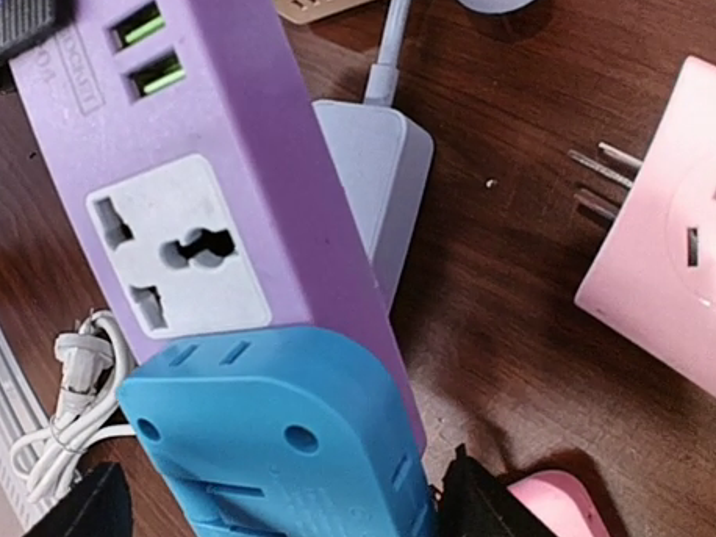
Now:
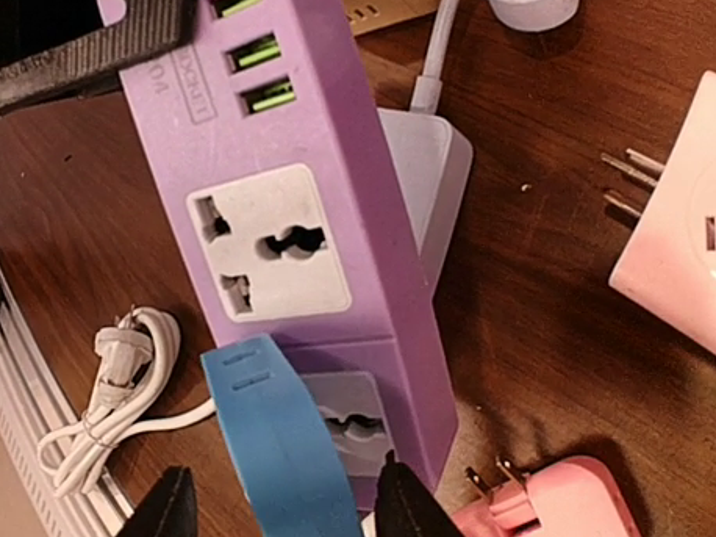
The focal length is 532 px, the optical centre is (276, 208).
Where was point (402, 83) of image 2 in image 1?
[359, 72]
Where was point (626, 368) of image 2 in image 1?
[600, 380]
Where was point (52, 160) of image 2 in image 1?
[17, 158]
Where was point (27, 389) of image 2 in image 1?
[2, 391]
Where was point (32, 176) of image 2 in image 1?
out of view
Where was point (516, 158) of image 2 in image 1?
[480, 152]
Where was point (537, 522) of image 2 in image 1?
out of view
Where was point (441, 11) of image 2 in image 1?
out of view
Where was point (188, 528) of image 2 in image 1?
on the gripper
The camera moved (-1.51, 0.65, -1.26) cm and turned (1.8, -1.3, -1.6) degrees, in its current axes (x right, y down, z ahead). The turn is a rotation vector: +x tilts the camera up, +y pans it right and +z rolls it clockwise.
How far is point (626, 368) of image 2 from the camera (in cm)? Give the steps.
Same point in image 1: (600, 380)
Lens distortion: too large to triangulate
Depth by eye ~ 14.4 cm
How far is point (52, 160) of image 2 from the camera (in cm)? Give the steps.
Same point in image 1: (17, 158)
Lens distortion: too large to triangulate
Depth by eye ~ 45.2 cm
